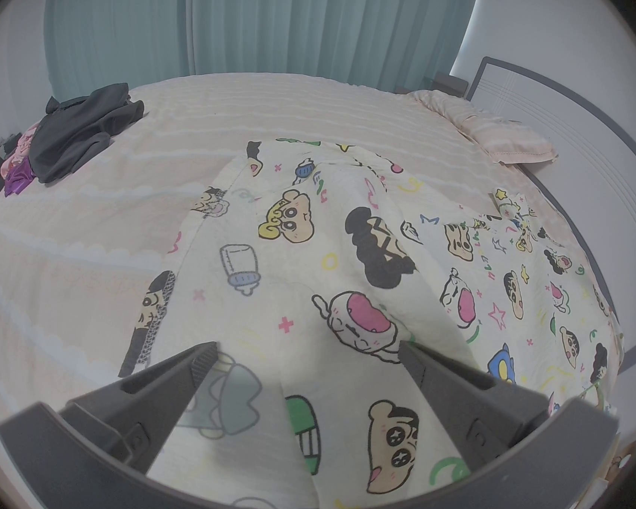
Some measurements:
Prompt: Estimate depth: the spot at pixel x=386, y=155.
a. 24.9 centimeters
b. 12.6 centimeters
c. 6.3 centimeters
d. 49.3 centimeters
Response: a

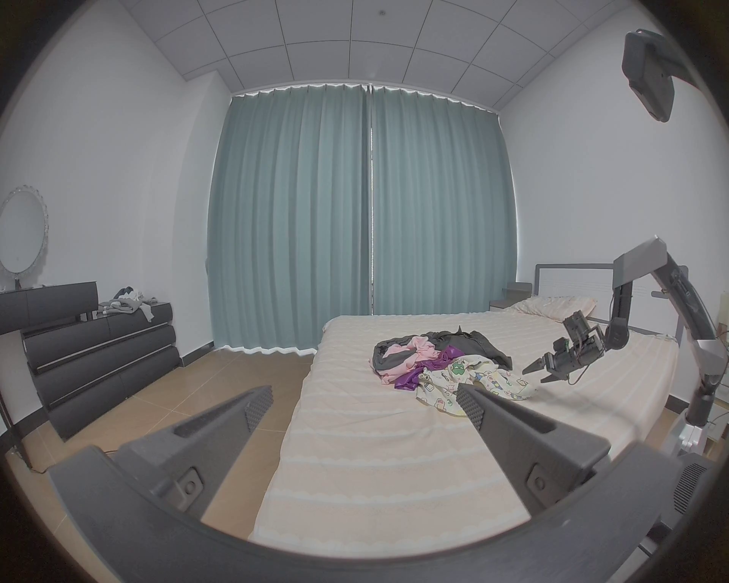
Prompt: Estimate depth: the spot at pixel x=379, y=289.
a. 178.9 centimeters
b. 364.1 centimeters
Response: a

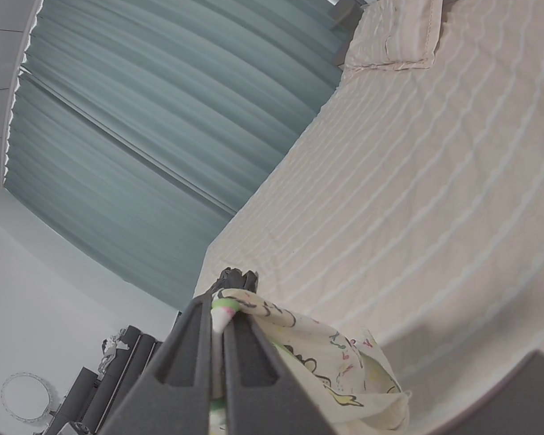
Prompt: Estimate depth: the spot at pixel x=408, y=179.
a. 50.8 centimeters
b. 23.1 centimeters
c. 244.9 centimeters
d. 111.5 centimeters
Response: a

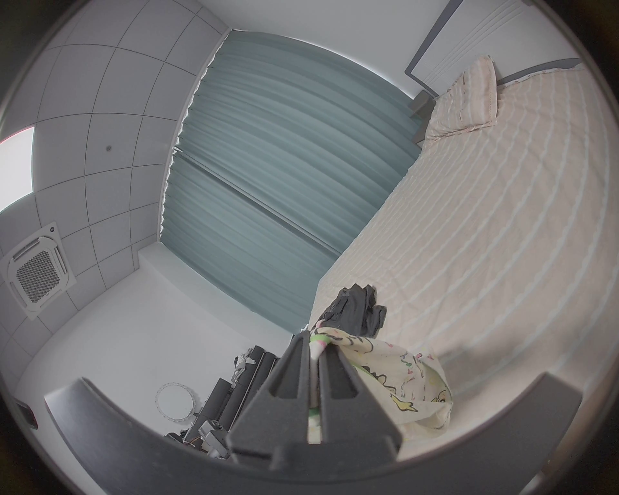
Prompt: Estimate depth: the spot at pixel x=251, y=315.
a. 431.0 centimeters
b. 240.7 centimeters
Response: b

